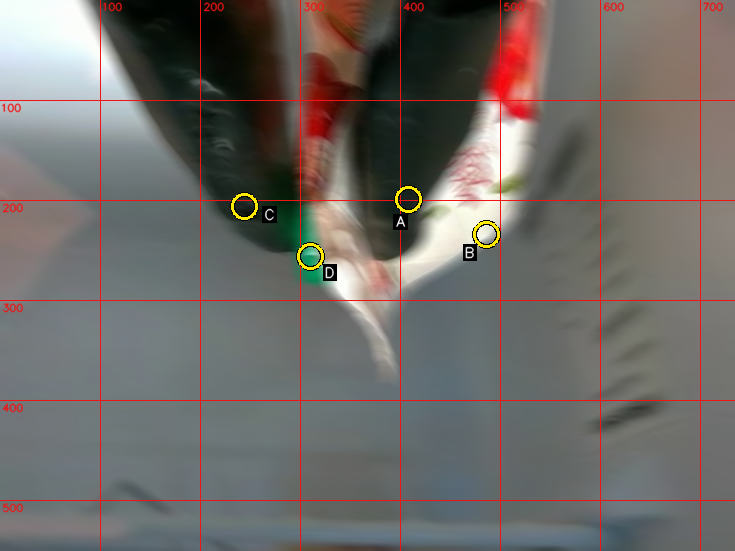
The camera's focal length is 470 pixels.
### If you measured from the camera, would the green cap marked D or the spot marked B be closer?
the green cap marked D

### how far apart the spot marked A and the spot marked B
7.8cm

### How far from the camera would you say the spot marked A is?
7.0cm

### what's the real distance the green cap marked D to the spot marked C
1.8cm

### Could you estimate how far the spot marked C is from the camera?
7.3cm

